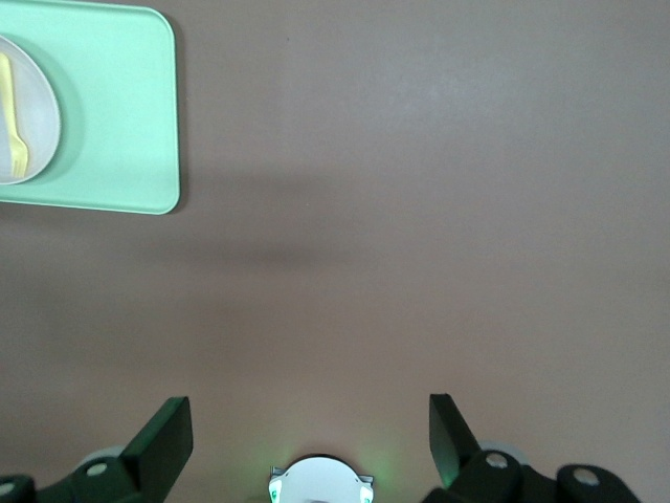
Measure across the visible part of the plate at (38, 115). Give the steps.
Actual size ≈ 16.1 cm
Edges: (30, 57), (30, 178)
Apparent size = 178 - 57 = 121 px
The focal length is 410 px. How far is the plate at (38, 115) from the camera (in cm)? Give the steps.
Depth = focal length * actual size / apparent size = 410 * 16.1 / 121 = 54.6 cm
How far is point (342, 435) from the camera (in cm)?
68.9
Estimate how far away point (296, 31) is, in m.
0.51
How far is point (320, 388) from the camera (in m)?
0.66
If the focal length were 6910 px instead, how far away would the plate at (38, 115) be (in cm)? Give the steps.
Depth = focal length * actual size / apparent size = 6910 * 16.1 / 121 = 919.4 cm
